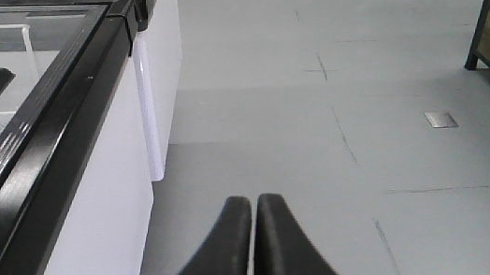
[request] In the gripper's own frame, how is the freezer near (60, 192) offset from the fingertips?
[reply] 201 mm left; 188 mm down; 325 mm forward
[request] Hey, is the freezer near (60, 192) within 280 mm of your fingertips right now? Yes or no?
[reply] no
